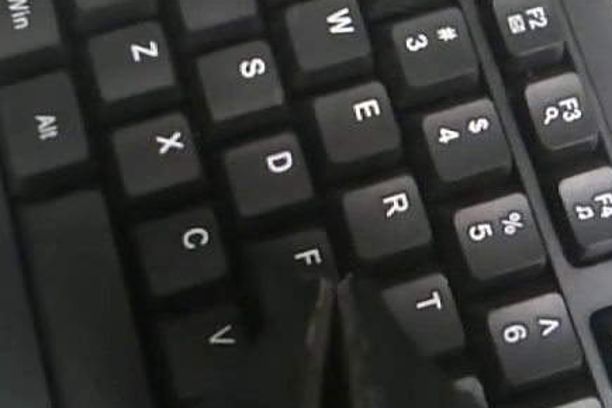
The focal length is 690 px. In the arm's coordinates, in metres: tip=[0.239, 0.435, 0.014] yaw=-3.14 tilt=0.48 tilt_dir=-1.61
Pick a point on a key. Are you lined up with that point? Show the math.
Key: pixel (80, 300)
Where the gripper would land: (332, 360)
Gap right in the picture ≈ -0.046 m
Gap up in the picture ≈ 0.010 m
Picture right, in the arm's axes = (cos(yaw), sin(yaw)) = (cos(-3.14), sin(-3.14)) = (-1.000, -0.002)
Picture up, in the arm's axes = (-sin(yaw), cos(yaw)) = (0.002, -1.000)
Move = gap right × picture right + gap up × picture up = -0.046 × (-1.000, -0.002) + 0.010 × (0.002, -1.000) = (0.046, -0.010) m
Target = tip + move = (0.239, 0.435) + (0.046, -0.010) = (0.285, 0.425) m
Length of the move = √(0.046² + (-0.010)²) = 0.047 m
Lined up (within 0.02 m)? 0.047 ≥ 0.02, so no
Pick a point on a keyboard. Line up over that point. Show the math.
Keyboard: pixel (187, 72)
Where the gripper would land: (332, 360)
Gap right in the picture ≈ -0.029 m
Gap up in the picture ≈ 0.054 m
Picture right, in the arm's axes = (cos(yaw), sin(yaw)) = (cos(-3.14), sin(-3.14)) = (-1.000, -0.002)
Picture up, in the arm's axes = (-sin(yaw), cos(yaw)) = (0.002, -1.000)
Move = gap right × picture right + gap up × picture up = -0.029 × (-1.000, -0.002) + 0.054 × (0.002, -1.000) = (0.029, -0.054) m
Target = tip + move = (0.239, 0.435) + (0.029, -0.054) = (0.268, 0.381) m
Length of the move = √(0.029² + (-0.054)²) = 0.061 m
Lined up already (within 0.02 m)? 0.061 ≥ 0.02, so no
